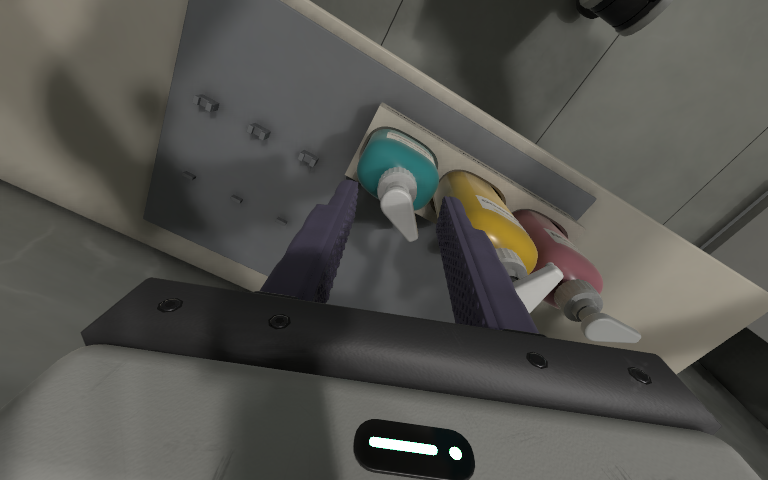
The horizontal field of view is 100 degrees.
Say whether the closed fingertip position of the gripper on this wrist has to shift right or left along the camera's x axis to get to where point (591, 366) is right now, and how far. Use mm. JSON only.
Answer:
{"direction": "right", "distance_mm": 39}

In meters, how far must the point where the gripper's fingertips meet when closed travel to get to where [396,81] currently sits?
0.170

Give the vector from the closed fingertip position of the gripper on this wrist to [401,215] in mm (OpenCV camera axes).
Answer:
(2, 6, 5)

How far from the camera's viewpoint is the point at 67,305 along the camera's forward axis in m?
0.323

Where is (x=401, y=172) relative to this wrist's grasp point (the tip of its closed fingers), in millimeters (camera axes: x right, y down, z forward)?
(3, -26, 20)

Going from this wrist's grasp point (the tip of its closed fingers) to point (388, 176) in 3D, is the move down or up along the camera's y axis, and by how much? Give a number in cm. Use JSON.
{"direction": "up", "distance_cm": 2.3}

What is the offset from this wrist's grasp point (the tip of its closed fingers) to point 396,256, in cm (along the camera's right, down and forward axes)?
(0.7, 4.2, 19.7)

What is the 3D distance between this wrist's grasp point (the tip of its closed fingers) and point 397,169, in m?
0.039

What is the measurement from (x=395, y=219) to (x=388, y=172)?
0.039 meters

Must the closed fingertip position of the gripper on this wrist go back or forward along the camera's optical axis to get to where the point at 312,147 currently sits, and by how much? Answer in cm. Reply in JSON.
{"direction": "forward", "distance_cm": 14.1}

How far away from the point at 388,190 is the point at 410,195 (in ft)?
0.048

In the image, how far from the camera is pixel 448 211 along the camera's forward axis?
0.594 feet

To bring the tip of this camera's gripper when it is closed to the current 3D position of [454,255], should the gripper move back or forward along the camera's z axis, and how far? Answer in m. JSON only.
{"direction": "back", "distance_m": 0.057}

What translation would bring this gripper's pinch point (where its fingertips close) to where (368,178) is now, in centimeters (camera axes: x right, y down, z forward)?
(-2.1, -2.6, 4.5)

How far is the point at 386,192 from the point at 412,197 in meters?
0.031

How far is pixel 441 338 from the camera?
0.246 ft

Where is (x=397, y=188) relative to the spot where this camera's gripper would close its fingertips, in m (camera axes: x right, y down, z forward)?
(0.000, -0.011, -0.001)

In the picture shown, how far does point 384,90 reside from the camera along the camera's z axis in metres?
0.318

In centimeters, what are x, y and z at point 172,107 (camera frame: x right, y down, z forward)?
(-21.9, -13.8, 33.7)

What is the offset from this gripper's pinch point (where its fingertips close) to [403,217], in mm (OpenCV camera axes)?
(4, 7, 5)
